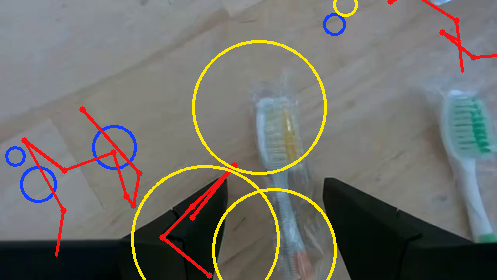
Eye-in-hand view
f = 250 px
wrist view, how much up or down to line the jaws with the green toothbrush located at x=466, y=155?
Up by 1.0 cm.
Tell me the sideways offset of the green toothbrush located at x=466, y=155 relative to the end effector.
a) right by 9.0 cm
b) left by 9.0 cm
a) right by 9.0 cm
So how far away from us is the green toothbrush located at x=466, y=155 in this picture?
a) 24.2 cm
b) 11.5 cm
b) 11.5 cm
